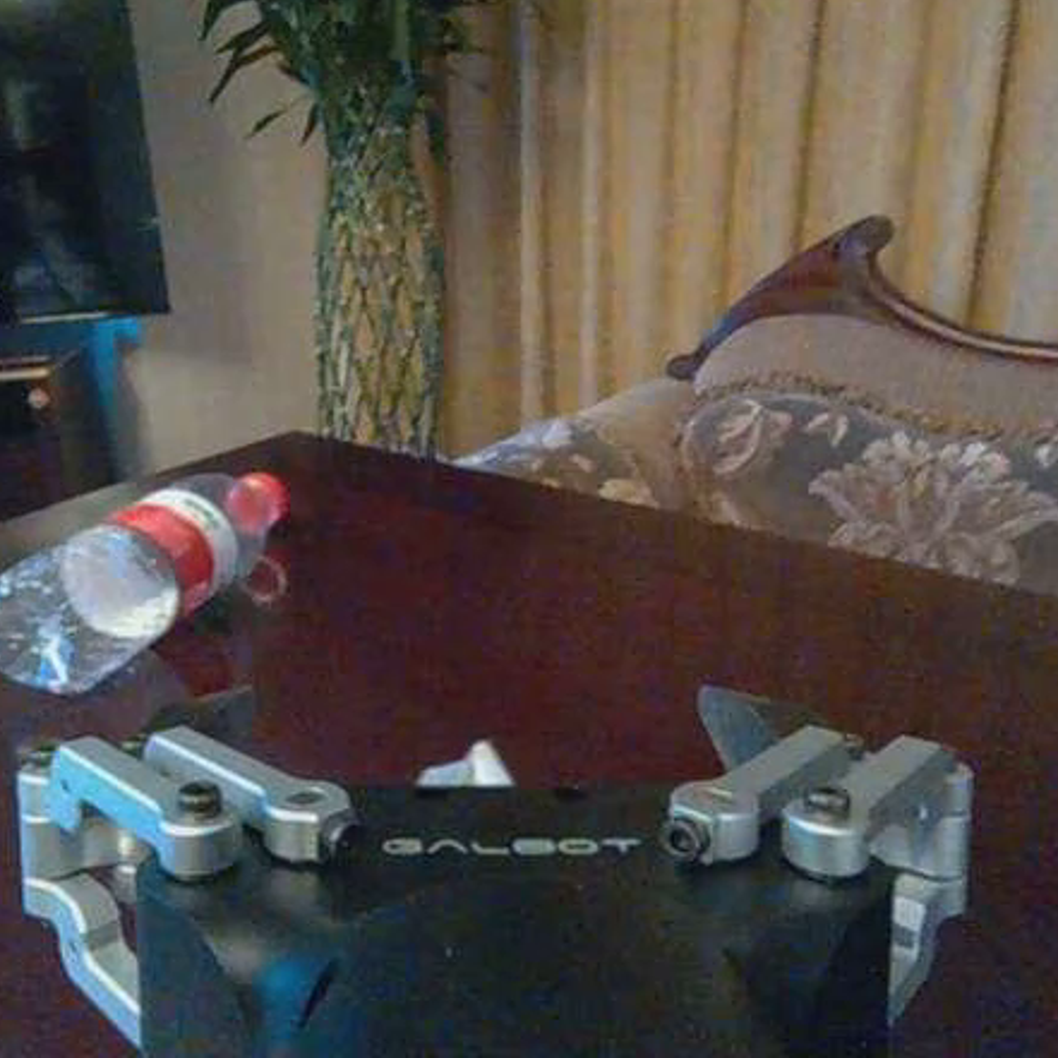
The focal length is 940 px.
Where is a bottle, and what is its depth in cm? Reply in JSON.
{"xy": [85, 603], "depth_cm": 39.3}
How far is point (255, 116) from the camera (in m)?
2.720
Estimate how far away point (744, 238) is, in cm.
221.3
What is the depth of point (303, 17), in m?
1.866
